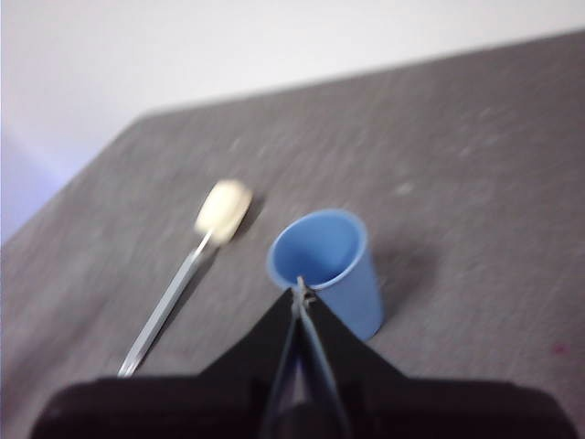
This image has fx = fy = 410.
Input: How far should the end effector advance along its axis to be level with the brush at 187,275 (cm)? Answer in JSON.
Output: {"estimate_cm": 34.9}
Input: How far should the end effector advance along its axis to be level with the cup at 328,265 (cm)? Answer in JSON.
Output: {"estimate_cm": 24.0}
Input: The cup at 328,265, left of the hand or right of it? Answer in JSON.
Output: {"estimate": "right"}
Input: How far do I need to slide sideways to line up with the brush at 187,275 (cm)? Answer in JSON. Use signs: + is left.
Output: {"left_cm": 14.2}
